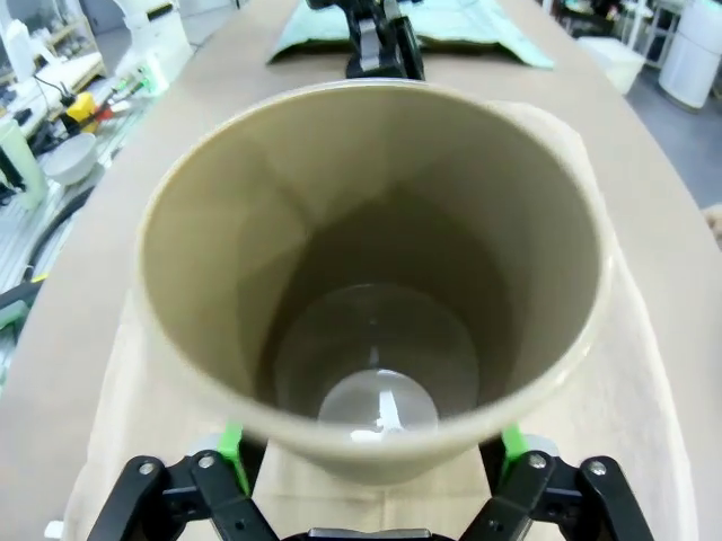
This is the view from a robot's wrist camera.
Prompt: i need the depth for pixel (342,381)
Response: Approximately 17.3cm

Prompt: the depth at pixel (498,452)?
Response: Approximately 10.3cm

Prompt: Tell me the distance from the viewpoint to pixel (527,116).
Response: Approximately 36.1cm

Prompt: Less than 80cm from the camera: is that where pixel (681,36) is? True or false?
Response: False

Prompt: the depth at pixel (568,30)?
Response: Approximately 229.0cm

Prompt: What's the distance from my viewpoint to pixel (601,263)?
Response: Approximately 6.8cm

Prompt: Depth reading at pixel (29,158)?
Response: Approximately 51.6cm

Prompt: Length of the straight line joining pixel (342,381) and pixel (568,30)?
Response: Approximately 314.2cm

